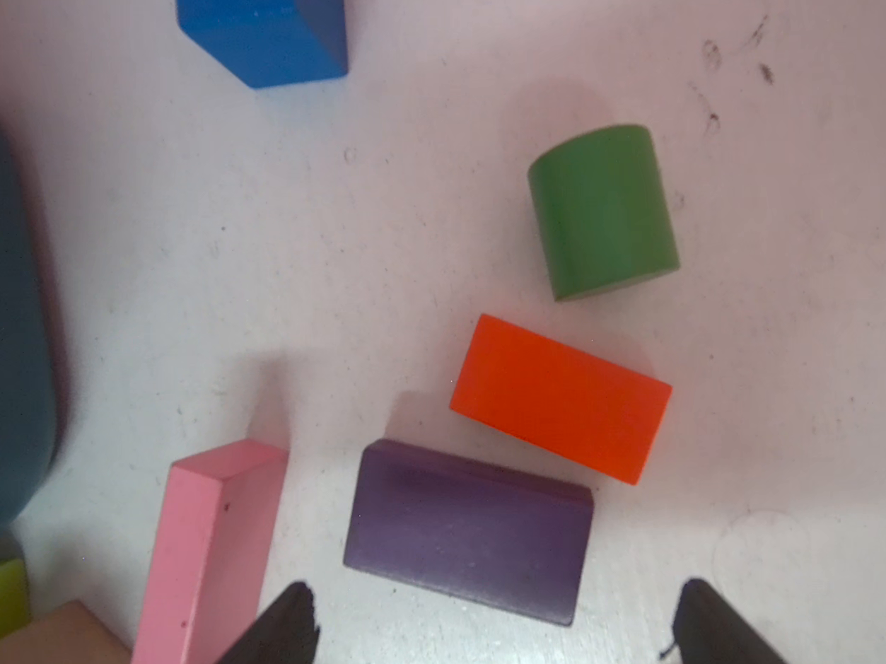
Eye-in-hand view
Q1. From the camera's angle, does the pink bar at pixel 223,493 head right if it's pushed away from the orange block at pixel 576,404?
A1. No

Q2. Would you need to add to the pink bar at pixel 223,493's x-coordinate to reach the centre's x?
A2. Yes

Q3. Reading the photo row by row from the top, which of the green cylinder at pixel 595,181 or the purple bar at pixel 477,531 would you reach first?
A3. The green cylinder

Q4. For someone facing the lens head-on, which arm, right or left, could reach the green cylinder at pixel 595,181 without crossing their body?
A4. Left

